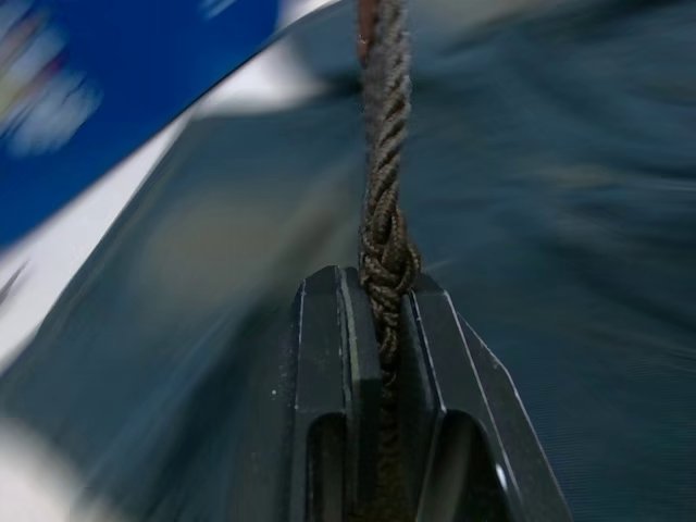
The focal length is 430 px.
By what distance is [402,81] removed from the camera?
8.0cm

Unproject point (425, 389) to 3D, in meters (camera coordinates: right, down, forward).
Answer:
(0.011, 0.019, 0.061)

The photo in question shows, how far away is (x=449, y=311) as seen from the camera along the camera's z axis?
0.074m

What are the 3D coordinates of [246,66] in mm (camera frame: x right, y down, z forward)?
(-87, -167, 368)

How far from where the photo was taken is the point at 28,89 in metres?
0.289

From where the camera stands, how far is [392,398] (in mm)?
73

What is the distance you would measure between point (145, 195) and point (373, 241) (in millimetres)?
297

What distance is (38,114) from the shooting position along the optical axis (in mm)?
298

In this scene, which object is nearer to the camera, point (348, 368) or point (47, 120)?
point (348, 368)

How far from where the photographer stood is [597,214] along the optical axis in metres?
0.211

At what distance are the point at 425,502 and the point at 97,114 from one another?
0.355m

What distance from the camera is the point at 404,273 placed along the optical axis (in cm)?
7.7

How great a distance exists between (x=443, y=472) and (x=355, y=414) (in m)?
0.015

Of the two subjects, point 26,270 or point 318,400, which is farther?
point 26,270

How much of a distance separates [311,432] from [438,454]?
1.9 centimetres

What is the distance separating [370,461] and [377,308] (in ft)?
0.080

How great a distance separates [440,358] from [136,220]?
0.986 feet

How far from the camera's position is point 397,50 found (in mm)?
80

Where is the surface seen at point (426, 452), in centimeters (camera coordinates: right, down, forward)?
(1.1, 2.8, 6.0)

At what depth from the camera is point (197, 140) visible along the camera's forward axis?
338 mm

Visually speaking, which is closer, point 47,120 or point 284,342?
point 284,342
